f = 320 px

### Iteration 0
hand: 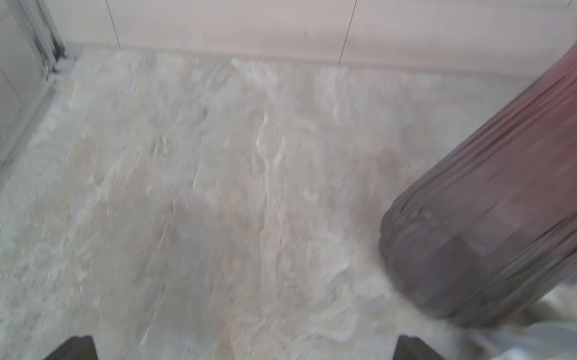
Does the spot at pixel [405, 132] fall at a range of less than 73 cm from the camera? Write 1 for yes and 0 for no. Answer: 1

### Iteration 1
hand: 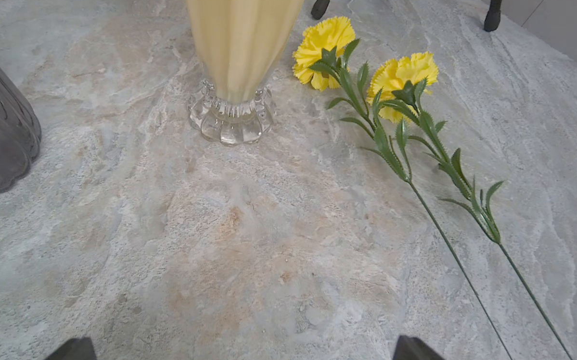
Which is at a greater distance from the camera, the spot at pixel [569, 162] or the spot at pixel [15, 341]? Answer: the spot at pixel [569, 162]

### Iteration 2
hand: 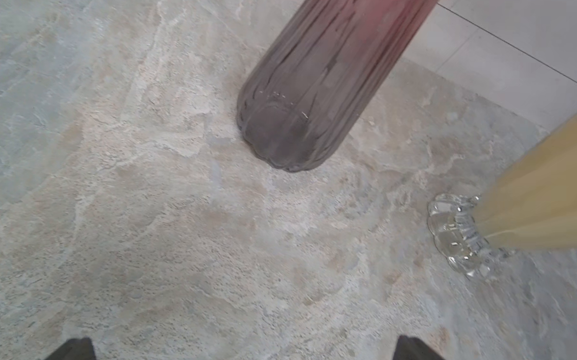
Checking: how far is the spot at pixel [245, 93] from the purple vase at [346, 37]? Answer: roughly 10.1 cm
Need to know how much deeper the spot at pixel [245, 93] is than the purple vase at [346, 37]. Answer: roughly 6.6 cm
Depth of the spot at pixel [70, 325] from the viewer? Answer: roughly 17.2 cm
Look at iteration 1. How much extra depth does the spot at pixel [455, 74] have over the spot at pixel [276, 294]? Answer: roughly 18.3 cm
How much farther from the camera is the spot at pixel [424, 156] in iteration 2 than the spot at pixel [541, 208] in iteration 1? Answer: 7.3 cm
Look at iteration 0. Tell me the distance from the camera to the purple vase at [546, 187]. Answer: roughly 16.7 cm
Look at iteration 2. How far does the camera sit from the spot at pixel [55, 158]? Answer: roughly 20.6 cm
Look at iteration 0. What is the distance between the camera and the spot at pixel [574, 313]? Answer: roughly 24.3 cm
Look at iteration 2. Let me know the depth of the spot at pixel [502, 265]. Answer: roughly 35.1 cm
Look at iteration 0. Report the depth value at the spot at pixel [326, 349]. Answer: roughly 23.5 cm
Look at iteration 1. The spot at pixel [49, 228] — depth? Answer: roughly 22.6 cm
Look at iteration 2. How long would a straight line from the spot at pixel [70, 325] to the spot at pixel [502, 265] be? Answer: roughly 37.5 cm
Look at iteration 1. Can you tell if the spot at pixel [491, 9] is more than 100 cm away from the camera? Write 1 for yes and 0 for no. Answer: 0
